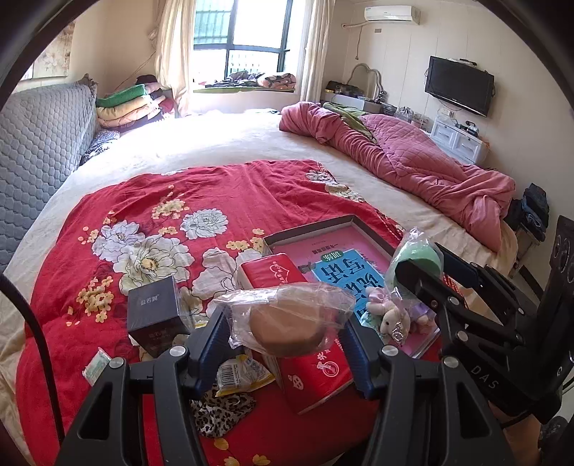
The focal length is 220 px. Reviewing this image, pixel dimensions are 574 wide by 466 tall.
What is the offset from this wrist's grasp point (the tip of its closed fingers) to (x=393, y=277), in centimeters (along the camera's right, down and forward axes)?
(7.7, -1.6, 1.2)

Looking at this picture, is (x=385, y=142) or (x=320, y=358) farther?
(x=385, y=142)

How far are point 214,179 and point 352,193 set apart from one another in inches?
16.15

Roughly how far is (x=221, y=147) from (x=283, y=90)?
2451 mm

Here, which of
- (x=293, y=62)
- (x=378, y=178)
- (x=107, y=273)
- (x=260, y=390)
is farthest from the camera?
(x=293, y=62)

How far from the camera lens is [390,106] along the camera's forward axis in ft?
6.80

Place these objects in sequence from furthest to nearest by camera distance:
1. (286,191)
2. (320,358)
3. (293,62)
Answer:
(293,62) → (286,191) → (320,358)

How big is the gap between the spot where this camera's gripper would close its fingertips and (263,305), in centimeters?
3.0

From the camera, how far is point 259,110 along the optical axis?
74.04 inches

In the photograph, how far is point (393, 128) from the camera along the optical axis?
0.90m

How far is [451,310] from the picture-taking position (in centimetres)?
9.5

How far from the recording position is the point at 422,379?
0.06 meters

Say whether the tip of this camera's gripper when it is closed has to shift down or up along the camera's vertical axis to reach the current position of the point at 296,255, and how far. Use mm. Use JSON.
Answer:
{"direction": "up", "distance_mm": 27}

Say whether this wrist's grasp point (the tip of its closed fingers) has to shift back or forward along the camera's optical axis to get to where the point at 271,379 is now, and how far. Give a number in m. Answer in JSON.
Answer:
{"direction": "forward", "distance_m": 0.098}

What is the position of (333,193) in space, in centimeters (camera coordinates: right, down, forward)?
(14.0, -16.5, 60.8)

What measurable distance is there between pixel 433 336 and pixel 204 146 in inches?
39.73

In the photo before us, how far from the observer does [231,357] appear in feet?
0.72

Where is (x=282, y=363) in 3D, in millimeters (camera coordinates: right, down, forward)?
(-2, 111, 197)

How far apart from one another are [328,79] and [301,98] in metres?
0.63

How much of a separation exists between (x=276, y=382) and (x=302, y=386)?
0.07 m

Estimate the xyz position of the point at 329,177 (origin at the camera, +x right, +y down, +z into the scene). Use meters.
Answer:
(0.146, -0.239, 0.685)

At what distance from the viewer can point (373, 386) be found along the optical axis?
2.51 inches

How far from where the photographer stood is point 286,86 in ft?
8.05

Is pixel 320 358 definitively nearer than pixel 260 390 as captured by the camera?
Yes

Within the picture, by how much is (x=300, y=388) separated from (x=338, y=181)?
641 millimetres

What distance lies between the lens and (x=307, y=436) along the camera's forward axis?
19.0 centimetres

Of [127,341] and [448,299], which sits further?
[127,341]
